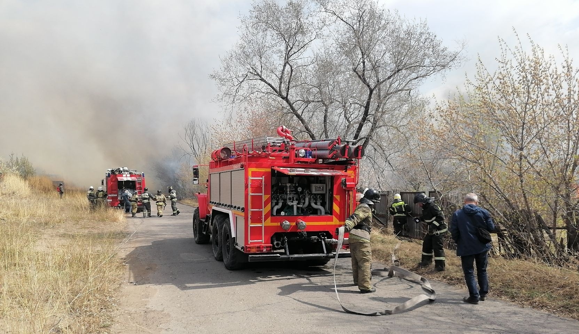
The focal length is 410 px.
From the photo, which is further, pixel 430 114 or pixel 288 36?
pixel 288 36

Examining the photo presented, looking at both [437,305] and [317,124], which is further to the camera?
[317,124]

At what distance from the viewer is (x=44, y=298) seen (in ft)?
16.9

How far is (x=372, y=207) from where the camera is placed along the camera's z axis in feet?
22.2

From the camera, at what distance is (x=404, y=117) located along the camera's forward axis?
532 inches

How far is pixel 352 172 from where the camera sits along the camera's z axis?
7578 millimetres

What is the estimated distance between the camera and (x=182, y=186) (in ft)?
147

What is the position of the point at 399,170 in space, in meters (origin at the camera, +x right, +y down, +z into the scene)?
(3.65, 0.12, 13.47)

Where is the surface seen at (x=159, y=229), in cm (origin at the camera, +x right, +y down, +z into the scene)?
(-484, 233, 1523)

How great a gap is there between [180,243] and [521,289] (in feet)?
27.9

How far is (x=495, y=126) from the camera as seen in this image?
7773 millimetres

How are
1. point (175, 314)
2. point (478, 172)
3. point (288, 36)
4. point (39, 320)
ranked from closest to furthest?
point (39, 320) → point (175, 314) → point (478, 172) → point (288, 36)

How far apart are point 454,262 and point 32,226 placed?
12.0 meters

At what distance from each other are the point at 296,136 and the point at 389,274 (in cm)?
1040

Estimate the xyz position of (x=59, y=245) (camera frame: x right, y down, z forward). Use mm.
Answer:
(-5239, 1786, 9289)

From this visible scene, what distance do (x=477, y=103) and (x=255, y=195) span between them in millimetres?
4725

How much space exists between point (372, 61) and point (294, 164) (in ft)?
23.6

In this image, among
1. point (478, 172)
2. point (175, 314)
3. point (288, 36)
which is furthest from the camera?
point (288, 36)

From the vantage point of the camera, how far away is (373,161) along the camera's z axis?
14.8 meters

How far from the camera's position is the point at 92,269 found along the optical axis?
6.57m

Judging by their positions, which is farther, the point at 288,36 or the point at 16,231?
the point at 288,36

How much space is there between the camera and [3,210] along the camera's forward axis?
42.8 ft

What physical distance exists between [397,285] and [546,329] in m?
2.41
